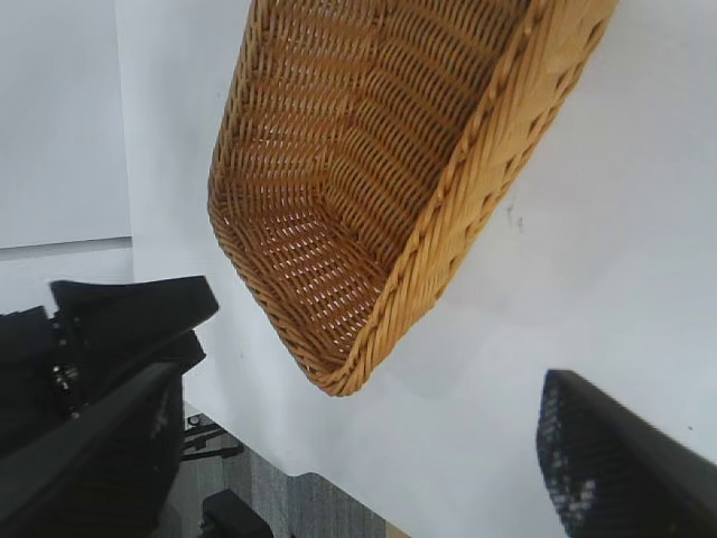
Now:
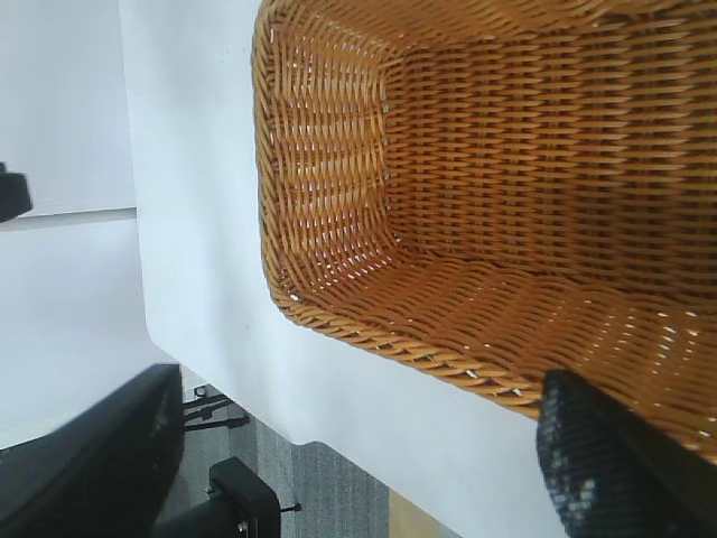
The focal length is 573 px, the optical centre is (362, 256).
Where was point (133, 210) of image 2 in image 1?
[129, 238]
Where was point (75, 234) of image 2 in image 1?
[70, 263]
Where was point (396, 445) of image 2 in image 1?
[390, 475]
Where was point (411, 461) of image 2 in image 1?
[406, 491]
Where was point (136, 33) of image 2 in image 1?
[134, 65]
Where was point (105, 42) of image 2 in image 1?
[104, 74]
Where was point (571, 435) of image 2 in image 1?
on the gripper
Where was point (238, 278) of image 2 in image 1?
[232, 306]
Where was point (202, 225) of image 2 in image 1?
[197, 254]
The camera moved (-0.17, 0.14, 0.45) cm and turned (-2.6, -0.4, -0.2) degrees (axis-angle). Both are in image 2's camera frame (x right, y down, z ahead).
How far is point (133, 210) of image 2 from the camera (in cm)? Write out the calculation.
Same point in image 1: (129, 238)
Lens distortion: small
Without the rotation = (129, 238) rotated by (2.6, 0.4, 0.2) degrees = (133, 211)
Disparity in y = 211 - 210 = 1 px, too small to triangulate
Depth by eye ~ 77.6 cm
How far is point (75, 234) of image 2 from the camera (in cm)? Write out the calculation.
Same point in image 1: (70, 263)
Lens distortion: small
Without the rotation = (70, 263) rotated by (2.6, 0.4, 0.2) degrees = (75, 236)
Disparity in y = 236 - 234 = 2 px, too small to triangulate
Depth by eye ~ 74.5 cm
